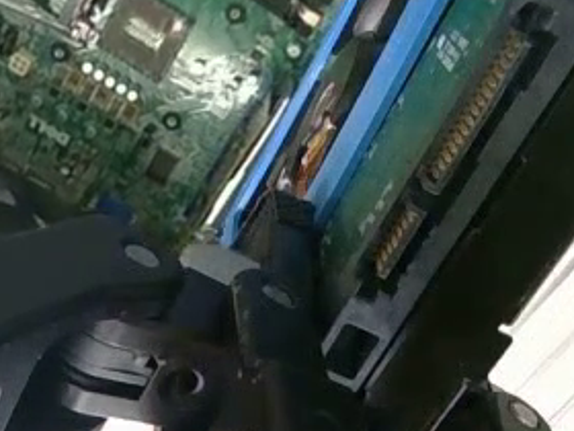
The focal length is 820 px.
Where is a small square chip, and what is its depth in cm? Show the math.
Position in the image: (146, 33)
Opposite edges: (112, 12), (177, 51)
Span in pixels = √((177 − 112)² + (51 − 12)²) = 76 px
Actual span ≈ 4.1 cm
Depth = focal length × actual span ÷ span in pixels = 820 × 4.1 ÷ 76 = 44.2 cm
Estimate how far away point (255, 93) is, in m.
0.481
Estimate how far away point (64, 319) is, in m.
0.096
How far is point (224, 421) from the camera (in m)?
0.099
